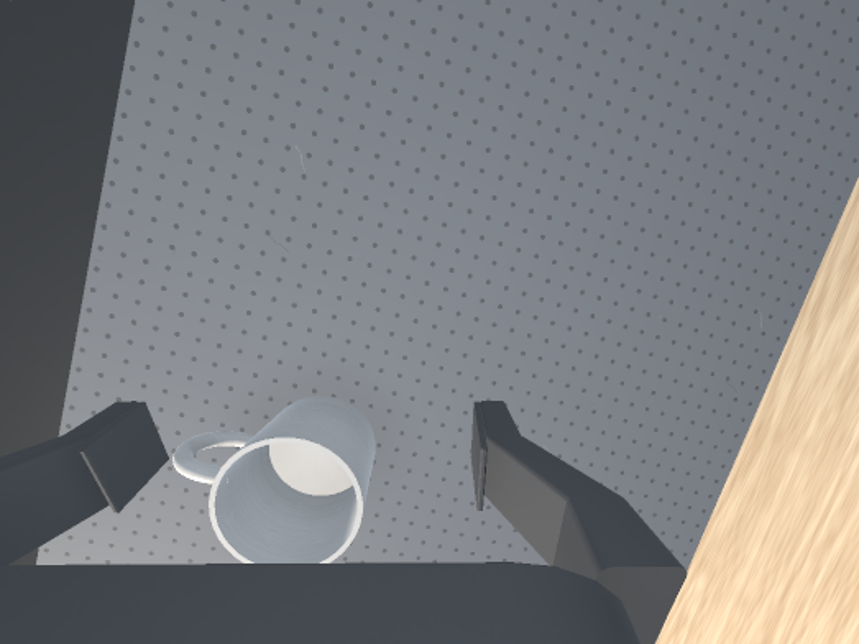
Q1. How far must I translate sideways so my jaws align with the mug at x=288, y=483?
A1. Close to 76 millimeters to the left.

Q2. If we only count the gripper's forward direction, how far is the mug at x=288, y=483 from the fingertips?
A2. Estimated 112 millimeters.

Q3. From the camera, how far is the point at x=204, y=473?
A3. Close to 207 millimeters.

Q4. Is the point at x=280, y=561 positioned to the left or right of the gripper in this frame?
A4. Left, I think.

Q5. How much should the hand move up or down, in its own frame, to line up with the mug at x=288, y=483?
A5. Move 139 millimeters down.

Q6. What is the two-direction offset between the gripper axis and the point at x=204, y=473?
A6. Approximately 91 millimeters to the left and 75 millimeters down.

